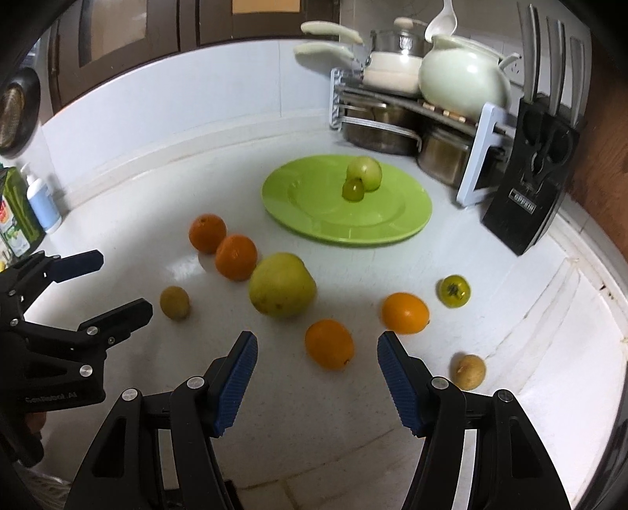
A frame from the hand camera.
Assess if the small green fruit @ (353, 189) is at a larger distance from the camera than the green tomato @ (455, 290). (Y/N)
Y.
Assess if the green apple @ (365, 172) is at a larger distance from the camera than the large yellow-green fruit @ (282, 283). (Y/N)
Y.
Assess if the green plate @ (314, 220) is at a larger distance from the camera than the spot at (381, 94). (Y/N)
N.
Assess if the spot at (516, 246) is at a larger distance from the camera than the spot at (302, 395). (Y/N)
Y.
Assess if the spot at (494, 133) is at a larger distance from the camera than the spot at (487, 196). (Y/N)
N.
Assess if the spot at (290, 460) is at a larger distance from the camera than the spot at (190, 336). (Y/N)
N.
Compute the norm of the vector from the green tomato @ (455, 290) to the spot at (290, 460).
About 18.2 cm.
